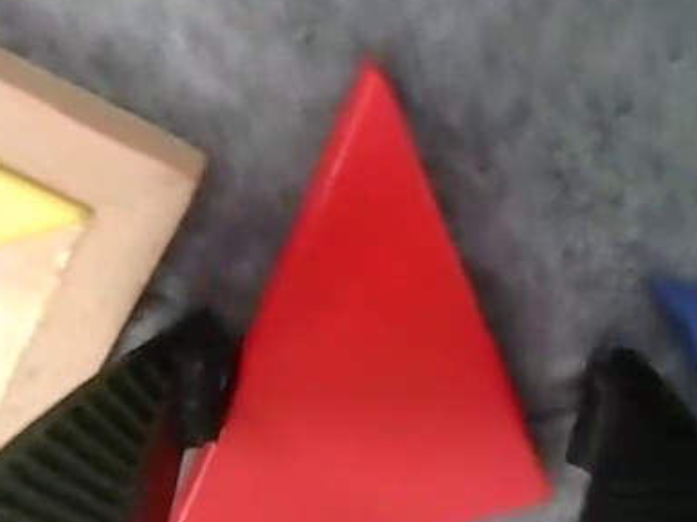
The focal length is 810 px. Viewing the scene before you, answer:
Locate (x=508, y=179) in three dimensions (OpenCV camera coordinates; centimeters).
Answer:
(2.0, -1.1, 10.6)

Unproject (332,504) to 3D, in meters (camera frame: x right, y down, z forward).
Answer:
(-0.003, 0.037, 0.127)

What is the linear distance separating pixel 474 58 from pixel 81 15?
4.7 centimetres

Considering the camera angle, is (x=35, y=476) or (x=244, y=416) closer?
(x=35, y=476)

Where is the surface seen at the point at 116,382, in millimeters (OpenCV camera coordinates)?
(-30, 16, 105)

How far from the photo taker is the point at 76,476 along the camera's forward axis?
0.301 feet

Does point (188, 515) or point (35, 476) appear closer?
point (35, 476)

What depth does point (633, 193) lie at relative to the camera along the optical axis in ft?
0.353

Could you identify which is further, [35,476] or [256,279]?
[256,279]

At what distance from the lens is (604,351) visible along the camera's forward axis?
0.390ft

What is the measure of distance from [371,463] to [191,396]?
0.030 m

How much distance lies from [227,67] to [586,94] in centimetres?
4.4

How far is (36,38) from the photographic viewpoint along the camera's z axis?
0.310ft

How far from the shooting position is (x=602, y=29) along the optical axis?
9.8 cm

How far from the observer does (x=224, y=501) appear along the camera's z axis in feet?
0.414

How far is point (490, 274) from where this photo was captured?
0.112 m

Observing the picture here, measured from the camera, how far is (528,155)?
0.104 m

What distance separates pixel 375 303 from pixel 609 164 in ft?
0.114

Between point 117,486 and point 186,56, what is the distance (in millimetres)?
51

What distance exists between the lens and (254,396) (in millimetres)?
118
